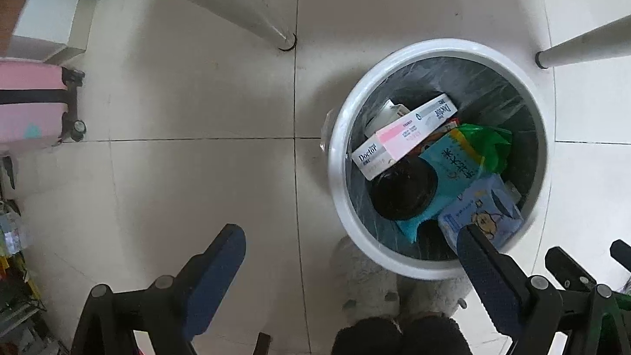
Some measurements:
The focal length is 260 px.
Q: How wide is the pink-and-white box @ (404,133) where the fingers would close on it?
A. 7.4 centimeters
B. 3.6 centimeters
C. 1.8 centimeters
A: B. 3.6 centimeters
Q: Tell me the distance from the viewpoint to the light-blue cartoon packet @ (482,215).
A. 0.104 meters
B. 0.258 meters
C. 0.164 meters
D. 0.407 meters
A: B. 0.258 meters
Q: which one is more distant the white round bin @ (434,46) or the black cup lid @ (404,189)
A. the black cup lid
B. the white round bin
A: A. the black cup lid
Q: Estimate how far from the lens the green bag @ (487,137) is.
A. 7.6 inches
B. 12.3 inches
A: B. 12.3 inches
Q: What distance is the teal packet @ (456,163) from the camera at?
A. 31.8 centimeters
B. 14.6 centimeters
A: A. 31.8 centimeters
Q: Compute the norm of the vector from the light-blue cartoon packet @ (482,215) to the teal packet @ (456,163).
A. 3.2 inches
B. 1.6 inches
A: A. 3.2 inches
